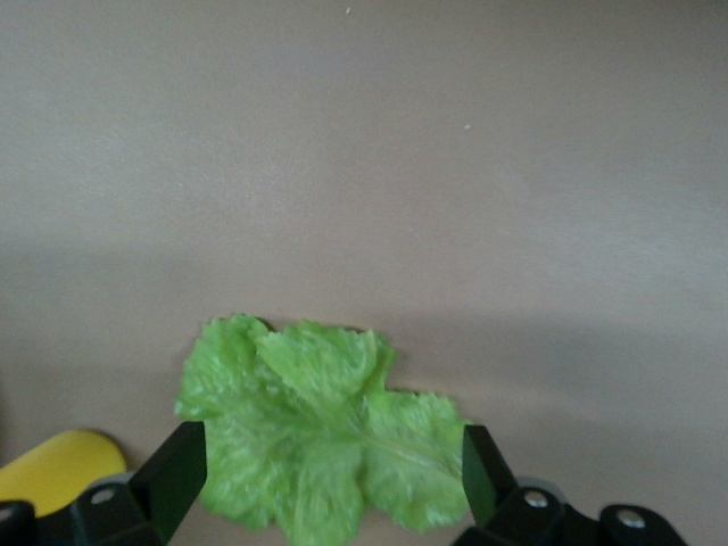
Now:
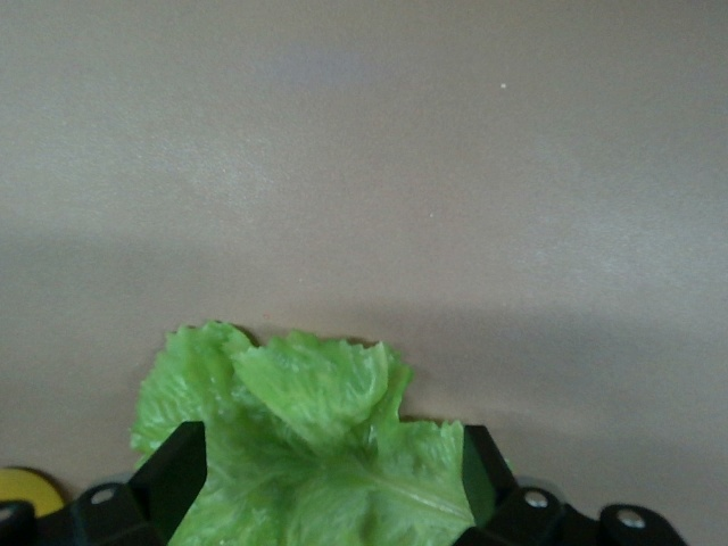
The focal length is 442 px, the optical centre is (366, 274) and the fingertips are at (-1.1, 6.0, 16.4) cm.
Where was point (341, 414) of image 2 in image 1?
[340, 384]
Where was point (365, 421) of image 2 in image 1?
[359, 391]
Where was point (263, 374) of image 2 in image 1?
[280, 353]
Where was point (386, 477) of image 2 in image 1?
[375, 436]
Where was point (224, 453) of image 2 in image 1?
[249, 417]
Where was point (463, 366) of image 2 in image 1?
[437, 350]
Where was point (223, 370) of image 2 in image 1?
[247, 352]
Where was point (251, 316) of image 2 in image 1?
[269, 310]
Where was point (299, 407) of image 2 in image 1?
[308, 379]
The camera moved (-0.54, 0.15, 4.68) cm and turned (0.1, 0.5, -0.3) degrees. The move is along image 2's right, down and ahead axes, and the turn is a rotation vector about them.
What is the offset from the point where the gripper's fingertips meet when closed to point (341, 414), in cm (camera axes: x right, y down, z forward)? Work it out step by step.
In image 1: (340, 384)
Lens distortion: small
Corrected for the turn = (340, 384) rotated by (-0.1, -0.5, 0.3) degrees = (336, 385)
Disparity in y = 385 - 414 = -29 px
Pixels from centre = 385 - 274 = 111 px
Depth = (focal length * move down - pixels from centre * move ahead) / disparity = (442 * 0.15 - 111 * 4.68) / (-29) = (66.3 - 519.48) / (-29) = -453.18 / (-29) = 15.6 cm
Right of the camera = (x - centre x) * depth / focal length = (341 - 366) * 15.6 / 442 = -0.9 cm
Down from the camera = (y - centre y) * depth / focal length = (414 - 274) * 15.6 / 442 = 4.9 cm
From the fingertips = (right, down, depth) - fingertips = (-0.9, 4.9, 15.6) - (-1.1, 6.0, 16.4) = (0.2, -1.1, -0.8) cm
Between the fingers? maybe
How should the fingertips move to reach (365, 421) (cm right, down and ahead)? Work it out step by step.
In image 1: (359, 391)
Lens distortion: small
Corrected for the turn = (359, 391) rotated by (-0.1, -0.5, 0.3) degrees = (355, 392)
Disparity in y = 392 - 421 = -29 px
Pixels from centre = 392 - 274 = 118 px
Depth = (focal length * move down - pixels from centre * move ahead) / disparity = (442 * 0.15 - 118 * 4.68) / (-29) = (66.3 - 552.24) / (-29) = -485.94 / (-29) = 16.8 cm
Right of the camera = (x - centre x) * depth / focal length = (365 - 366) * 16.8 / 442 = 0.0 cm
Down from the camera = (y - centre y) * depth / focal length = (421 - 274) * 16.8 / 442 = 5.6 cm
From the fingertips = (right, down, depth) - fingertips = (0.0, 5.6, 16.8) - (-1.1, 6.0, 16.4) = (1.1, -0.4, 0.4) cm
Between the fingers? yes
